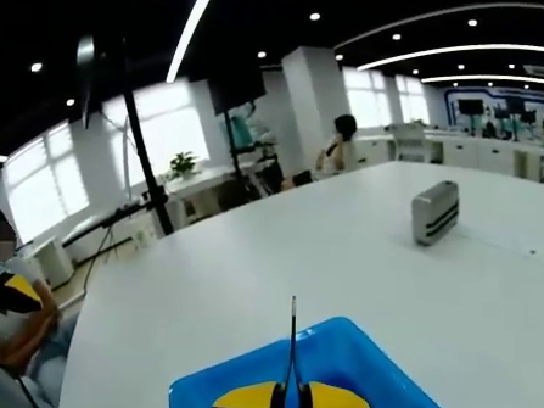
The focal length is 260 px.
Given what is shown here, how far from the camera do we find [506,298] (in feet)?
0.532

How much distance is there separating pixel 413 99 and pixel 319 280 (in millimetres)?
7030

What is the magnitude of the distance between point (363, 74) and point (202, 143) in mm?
3692

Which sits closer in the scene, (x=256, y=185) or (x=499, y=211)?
(x=499, y=211)

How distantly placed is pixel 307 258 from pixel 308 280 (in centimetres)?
5.6

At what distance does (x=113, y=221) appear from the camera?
60.4cm

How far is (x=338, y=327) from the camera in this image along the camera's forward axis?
0.140 m

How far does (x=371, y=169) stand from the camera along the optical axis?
89.8 centimetres

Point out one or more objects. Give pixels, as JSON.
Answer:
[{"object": "tweezers", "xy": [292, 336]}]

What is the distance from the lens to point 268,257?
0.376 m

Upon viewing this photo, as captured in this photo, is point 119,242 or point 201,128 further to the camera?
point 201,128

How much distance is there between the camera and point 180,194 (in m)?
2.031

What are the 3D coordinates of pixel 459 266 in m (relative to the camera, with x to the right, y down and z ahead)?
(0.221, 0.062, 0.239)

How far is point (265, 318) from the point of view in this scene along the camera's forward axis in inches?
9.47

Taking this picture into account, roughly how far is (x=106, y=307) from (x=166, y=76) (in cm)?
457.5

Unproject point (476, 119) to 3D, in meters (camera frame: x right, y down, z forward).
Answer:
(4.003, -2.002, 3.828)

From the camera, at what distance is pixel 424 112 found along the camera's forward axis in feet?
19.010
